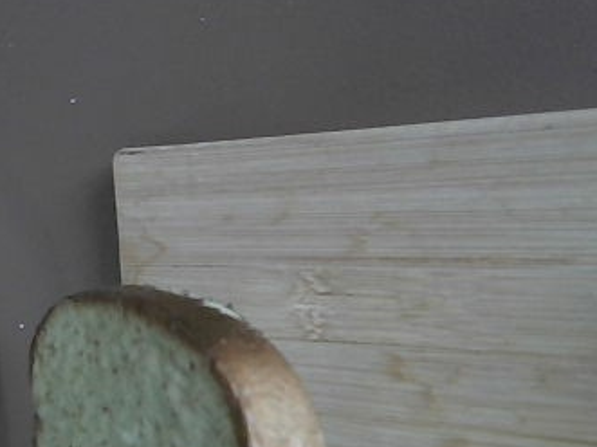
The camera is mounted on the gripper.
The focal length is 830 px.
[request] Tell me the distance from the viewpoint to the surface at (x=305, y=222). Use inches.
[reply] approximately 10.5 inches
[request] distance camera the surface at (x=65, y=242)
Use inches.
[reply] approximately 12.7 inches
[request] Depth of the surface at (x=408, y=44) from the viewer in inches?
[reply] approximately 10.2 inches
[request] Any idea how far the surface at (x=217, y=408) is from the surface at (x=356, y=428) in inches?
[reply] approximately 5.8 inches
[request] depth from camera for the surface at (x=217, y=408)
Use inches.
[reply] approximately 5.0 inches
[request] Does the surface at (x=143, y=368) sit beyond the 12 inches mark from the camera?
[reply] no
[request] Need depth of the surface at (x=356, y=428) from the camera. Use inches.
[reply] approximately 10.5 inches
